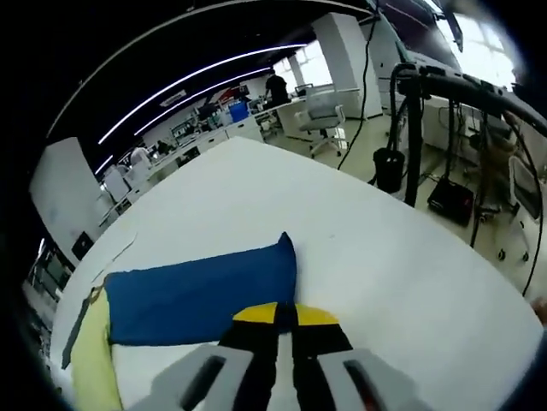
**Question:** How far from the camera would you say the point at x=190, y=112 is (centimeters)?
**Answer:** Approximately 465.8 centimeters

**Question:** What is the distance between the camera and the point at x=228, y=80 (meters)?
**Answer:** Approximately 4.432 meters

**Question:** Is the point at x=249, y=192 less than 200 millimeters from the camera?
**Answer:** No

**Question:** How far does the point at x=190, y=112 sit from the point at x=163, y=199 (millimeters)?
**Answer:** Approximately 5979 millimeters

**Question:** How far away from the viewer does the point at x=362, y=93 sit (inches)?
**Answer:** Approximately 105.0 inches

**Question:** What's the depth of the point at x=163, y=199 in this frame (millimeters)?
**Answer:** Approximately 556 millimeters

